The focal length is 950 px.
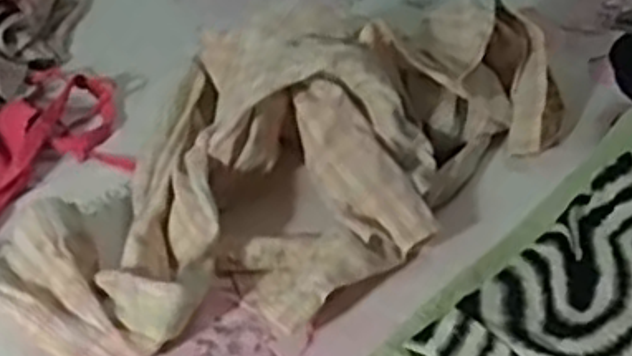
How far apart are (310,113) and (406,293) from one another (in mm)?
156

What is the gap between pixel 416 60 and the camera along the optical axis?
753 mm

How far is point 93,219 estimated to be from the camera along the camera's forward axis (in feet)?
2.527

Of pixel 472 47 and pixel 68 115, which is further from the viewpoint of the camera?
pixel 68 115

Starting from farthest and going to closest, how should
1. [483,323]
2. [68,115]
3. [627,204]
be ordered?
[68,115], [627,204], [483,323]

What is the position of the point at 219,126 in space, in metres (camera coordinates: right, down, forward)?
(-0.071, -0.038, 0.726)

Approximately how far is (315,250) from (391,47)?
0.603 feet

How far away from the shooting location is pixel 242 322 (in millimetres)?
654

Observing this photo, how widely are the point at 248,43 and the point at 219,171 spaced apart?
0.433 ft

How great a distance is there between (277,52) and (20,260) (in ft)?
0.819

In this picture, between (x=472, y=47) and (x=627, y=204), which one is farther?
(x=472, y=47)

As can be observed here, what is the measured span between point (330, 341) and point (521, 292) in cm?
13.4

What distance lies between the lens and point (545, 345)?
55.7 centimetres

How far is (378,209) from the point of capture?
69.6cm

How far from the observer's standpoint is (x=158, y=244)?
0.706m

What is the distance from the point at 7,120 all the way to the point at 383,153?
338mm

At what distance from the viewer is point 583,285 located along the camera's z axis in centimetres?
59.7

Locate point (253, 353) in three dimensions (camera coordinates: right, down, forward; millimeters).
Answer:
(-40, 116, 633)

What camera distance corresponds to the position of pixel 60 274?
2.150 feet

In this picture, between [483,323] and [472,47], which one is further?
[472,47]

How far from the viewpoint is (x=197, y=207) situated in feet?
2.269

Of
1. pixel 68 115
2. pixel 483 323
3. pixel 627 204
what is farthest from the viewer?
pixel 68 115

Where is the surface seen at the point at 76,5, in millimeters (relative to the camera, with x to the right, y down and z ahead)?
(-254, -184, 1061)
